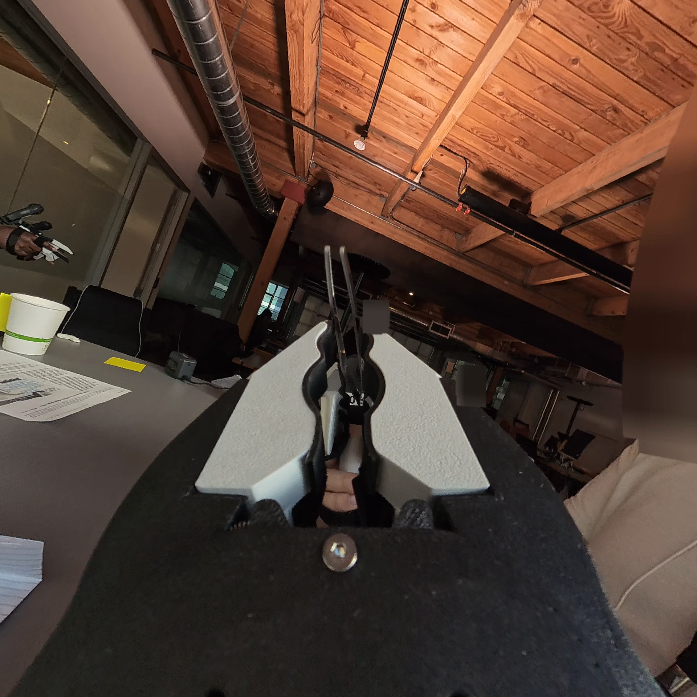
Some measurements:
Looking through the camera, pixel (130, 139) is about 272.8 cm away.
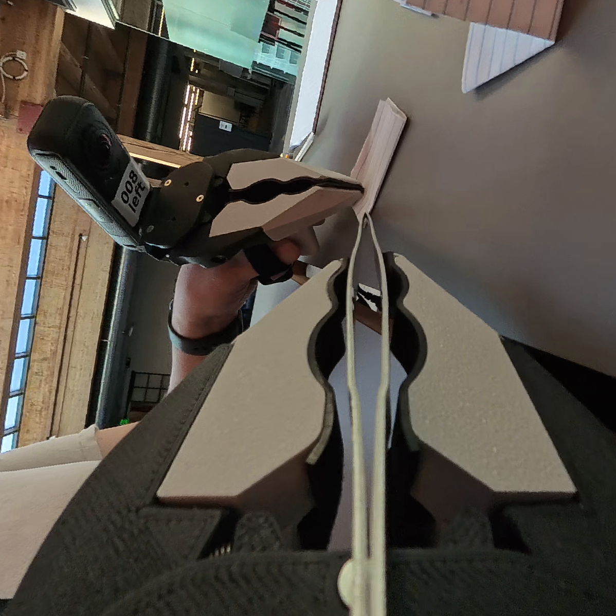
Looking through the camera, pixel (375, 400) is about 19.3 cm away.
